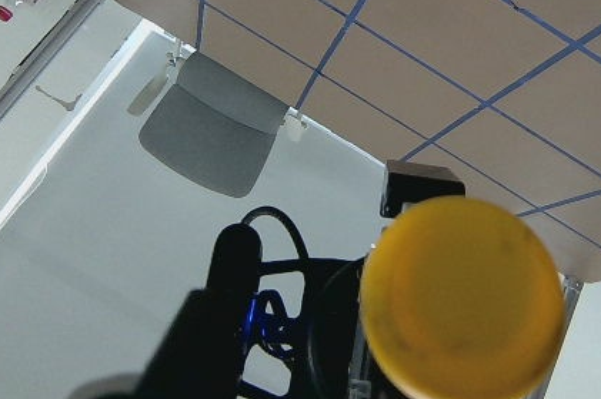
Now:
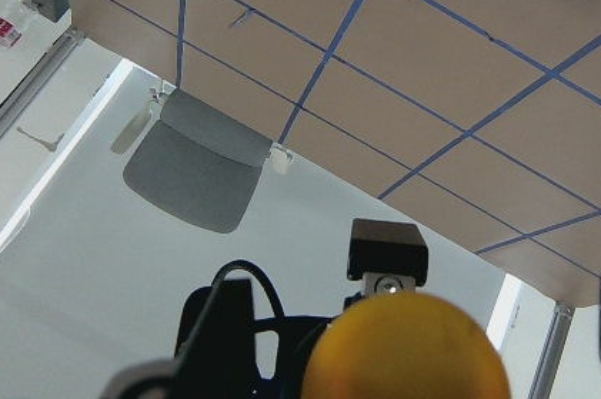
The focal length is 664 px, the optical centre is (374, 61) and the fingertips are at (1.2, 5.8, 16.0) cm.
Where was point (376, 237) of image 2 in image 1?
[411, 173]
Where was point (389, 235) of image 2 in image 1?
[423, 173]
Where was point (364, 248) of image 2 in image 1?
[401, 182]
